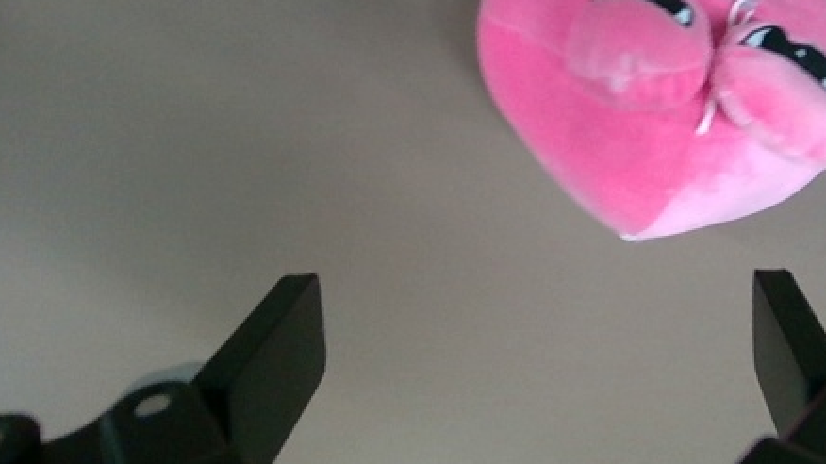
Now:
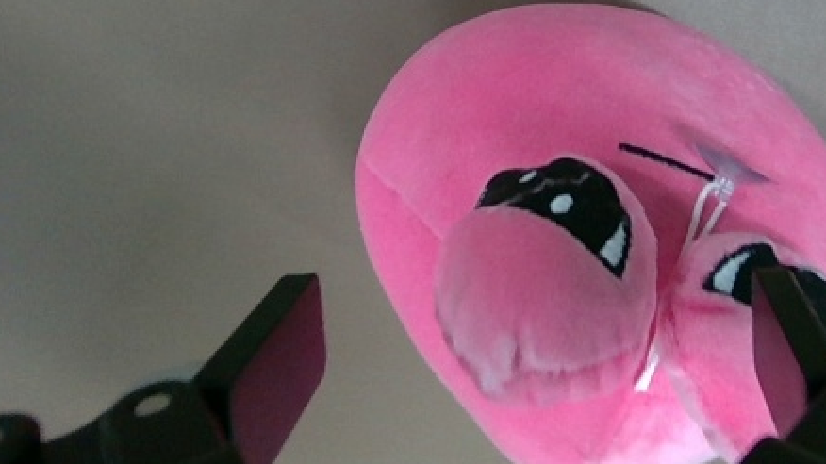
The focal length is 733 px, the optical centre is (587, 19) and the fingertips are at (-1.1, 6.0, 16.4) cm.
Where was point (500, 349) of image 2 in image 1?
[623, 61]
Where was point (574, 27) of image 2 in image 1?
out of view
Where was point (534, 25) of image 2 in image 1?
out of view
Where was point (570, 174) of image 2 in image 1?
out of view
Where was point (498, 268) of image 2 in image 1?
[615, 21]
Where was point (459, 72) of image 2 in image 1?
out of view
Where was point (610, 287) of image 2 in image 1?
[684, 32]
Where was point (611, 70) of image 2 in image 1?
out of view
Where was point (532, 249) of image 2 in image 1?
[635, 12]
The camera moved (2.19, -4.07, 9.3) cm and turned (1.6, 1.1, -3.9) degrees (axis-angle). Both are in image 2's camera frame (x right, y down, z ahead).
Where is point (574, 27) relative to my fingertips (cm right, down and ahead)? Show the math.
Match in image 1: out of view, so can't triangulate
Depth by eye ~ 24.2 cm
Right of the camera = (x - centre x) * depth / focal length = (574 - 587) * 24.2 / 733 = -0.4 cm
Down from the camera = (y - centre y) * depth / focal length = (27 - 19) * 24.2 / 733 = 0.3 cm
Offset = (right, down, depth) - fingertips = (-0.4, 0.3, 24.2) - (-1.1, 6.0, 16.4) = (0.7, -5.7, 7.8) cm
Between the fingers? no
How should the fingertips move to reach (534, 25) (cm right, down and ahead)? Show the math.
Match in image 1: out of view, so can't triangulate
Depth by eye ~ 24.3 cm
Right of the camera = (x - centre x) * depth / focal length = (534 - 587) * 24.3 / 733 = -1.8 cm
Down from the camera = (y - centre y) * depth / focal length = (25 - 19) * 24.3 / 733 = 0.2 cm
Offset = (right, down, depth) - fingertips = (-1.8, 0.2, 24.3) - (-1.1, 6.0, 16.4) = (-0.7, -5.8, 7.9) cm
Between the fingers? no
